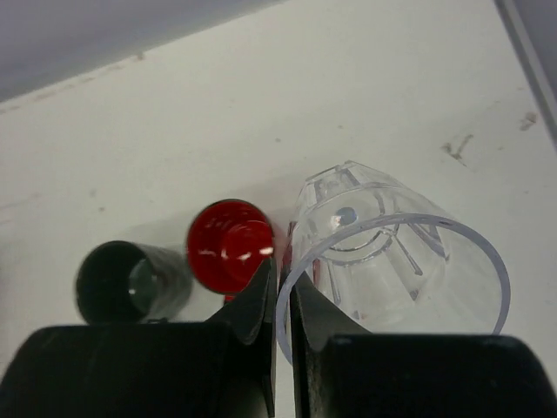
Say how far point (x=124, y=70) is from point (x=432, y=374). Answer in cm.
It comes to 54.5 cm.
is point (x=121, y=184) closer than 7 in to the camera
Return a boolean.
false
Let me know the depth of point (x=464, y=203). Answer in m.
0.369 m from the camera.
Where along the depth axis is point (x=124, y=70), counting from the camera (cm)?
Estimated at 47.1 cm.
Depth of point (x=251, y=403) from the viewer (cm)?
About 6.2 cm from the camera.
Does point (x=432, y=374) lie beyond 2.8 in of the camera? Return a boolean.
false
